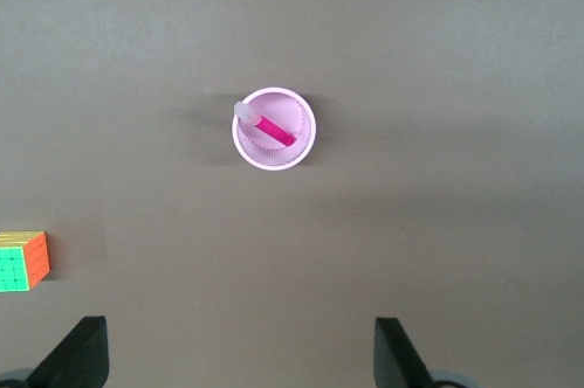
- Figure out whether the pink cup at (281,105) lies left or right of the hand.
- Easy: right.
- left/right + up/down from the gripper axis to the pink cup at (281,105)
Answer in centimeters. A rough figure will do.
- The in-plane displacement from the gripper axis to the pink cup at (281,105) amounts to 2 cm to the right and 11 cm up.
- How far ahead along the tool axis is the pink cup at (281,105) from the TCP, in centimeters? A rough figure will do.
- 42 cm.
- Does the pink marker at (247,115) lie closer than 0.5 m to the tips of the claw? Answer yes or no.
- yes
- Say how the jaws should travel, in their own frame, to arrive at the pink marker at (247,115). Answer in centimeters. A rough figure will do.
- Shift 1 cm to the left, 10 cm up and 32 cm forward.
